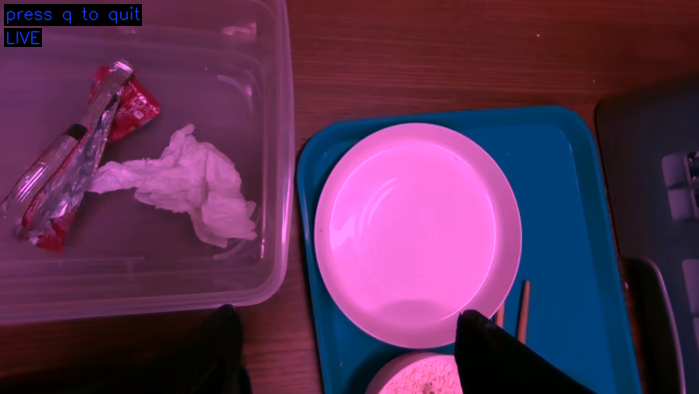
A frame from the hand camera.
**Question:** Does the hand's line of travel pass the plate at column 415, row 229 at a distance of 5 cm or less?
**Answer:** No.

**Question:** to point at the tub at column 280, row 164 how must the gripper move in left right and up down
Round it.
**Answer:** 4 cm to the left, 0 cm up.

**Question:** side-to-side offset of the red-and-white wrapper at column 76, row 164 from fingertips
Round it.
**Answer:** 17 cm to the left.

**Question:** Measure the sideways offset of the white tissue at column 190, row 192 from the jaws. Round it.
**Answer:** 11 cm to the left.

